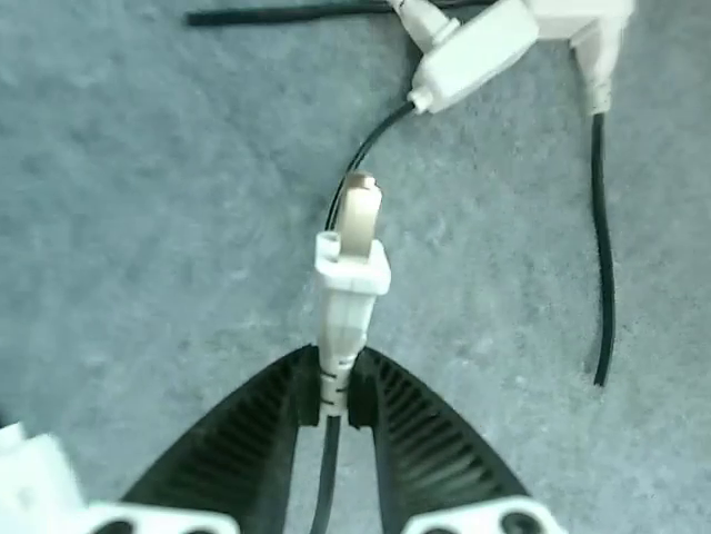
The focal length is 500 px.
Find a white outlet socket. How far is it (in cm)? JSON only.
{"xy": [472, 50], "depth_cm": 20.1}
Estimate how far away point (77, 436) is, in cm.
19.5
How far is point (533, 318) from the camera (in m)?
0.240
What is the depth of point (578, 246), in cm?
24.5
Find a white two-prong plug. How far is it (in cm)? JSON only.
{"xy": [353, 279], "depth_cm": 10.2}
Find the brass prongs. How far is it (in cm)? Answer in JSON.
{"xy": [358, 213], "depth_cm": 9.8}
